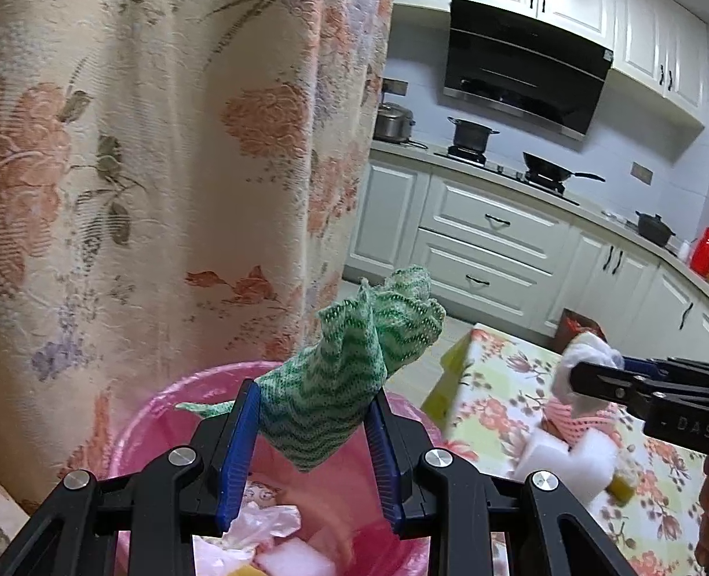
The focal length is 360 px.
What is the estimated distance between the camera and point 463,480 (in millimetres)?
67

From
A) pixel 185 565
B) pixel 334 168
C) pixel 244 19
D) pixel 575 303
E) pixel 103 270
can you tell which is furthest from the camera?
pixel 575 303

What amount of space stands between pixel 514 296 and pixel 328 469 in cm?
161.4

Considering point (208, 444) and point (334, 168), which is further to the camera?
point (334, 168)

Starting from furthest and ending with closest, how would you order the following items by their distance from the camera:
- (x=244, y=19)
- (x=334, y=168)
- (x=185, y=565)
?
(x=334, y=168)
(x=244, y=19)
(x=185, y=565)

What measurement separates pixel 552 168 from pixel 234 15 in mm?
1851

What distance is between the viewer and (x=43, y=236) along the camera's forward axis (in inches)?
4.37

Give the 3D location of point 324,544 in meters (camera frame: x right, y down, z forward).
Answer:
(-0.024, 0.278, 0.315)

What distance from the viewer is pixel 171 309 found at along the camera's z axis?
0.269m

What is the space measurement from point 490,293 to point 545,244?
387mm

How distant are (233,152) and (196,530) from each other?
26.5cm

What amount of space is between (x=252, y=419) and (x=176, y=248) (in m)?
0.201

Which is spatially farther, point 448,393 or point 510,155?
point 510,155

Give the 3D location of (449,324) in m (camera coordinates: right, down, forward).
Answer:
(0.498, 0.188, 1.822)

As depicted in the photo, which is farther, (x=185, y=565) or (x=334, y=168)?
(x=334, y=168)

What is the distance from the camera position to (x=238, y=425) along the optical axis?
8.8 cm

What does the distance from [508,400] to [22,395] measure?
504mm

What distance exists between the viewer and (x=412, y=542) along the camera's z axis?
0.183m

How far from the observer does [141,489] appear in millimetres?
55

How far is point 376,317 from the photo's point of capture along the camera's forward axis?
0.111 meters

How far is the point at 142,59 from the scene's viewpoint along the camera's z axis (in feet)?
0.510

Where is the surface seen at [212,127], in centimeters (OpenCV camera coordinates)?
(-10.4, -12.4, 23.8)

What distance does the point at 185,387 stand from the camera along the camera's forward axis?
261mm
